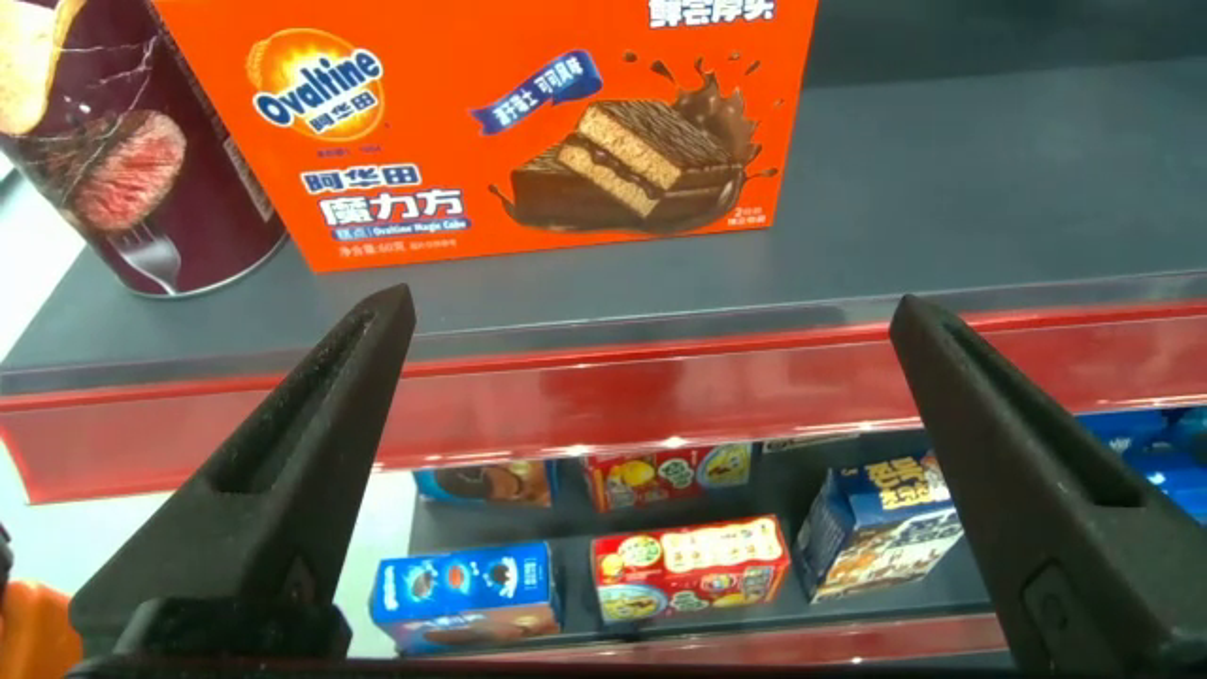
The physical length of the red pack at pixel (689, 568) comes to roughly 0.144 meters.
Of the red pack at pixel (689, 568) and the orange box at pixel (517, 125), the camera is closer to the orange box.
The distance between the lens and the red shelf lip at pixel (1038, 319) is 0.197 meters.
